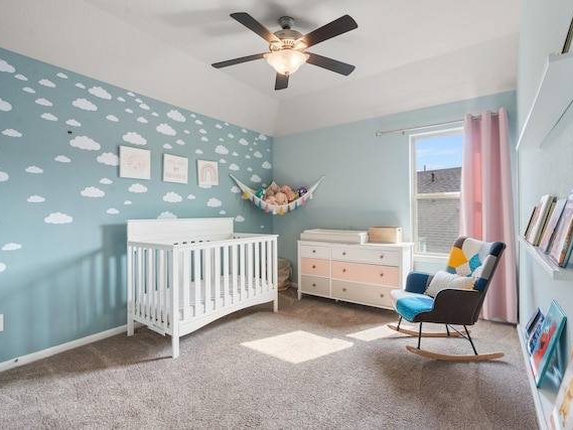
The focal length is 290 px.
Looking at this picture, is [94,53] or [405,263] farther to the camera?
[405,263]

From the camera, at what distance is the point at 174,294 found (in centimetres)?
212

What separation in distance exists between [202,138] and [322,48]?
159 cm

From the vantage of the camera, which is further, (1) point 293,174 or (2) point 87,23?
(1) point 293,174

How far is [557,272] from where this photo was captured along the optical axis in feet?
2.42

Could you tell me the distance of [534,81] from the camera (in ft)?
5.13

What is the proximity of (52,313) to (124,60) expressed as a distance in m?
2.06

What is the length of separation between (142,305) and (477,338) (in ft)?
8.99

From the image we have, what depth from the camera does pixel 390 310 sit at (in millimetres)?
3066

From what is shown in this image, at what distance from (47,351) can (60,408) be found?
0.79 meters

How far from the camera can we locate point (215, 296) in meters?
2.48

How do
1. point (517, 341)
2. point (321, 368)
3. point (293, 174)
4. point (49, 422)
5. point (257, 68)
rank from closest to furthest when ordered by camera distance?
point (49, 422), point (321, 368), point (517, 341), point (257, 68), point (293, 174)

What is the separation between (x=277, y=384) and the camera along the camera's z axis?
1768 millimetres

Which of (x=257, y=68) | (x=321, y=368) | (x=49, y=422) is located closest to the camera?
(x=49, y=422)

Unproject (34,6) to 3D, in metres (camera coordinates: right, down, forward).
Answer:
(-1.62, -1.34, 1.88)

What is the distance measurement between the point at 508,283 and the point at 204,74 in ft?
11.2

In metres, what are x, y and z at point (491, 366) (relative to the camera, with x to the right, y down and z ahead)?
(1.36, 1.00, 1.95)

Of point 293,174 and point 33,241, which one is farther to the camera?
point 293,174

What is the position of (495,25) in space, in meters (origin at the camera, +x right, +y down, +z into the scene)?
(1.57, -1.42, 2.21)

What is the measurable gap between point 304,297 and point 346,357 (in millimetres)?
1534

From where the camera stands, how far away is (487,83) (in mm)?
2696

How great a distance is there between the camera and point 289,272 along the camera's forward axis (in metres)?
4.04

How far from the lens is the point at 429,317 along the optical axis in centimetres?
199
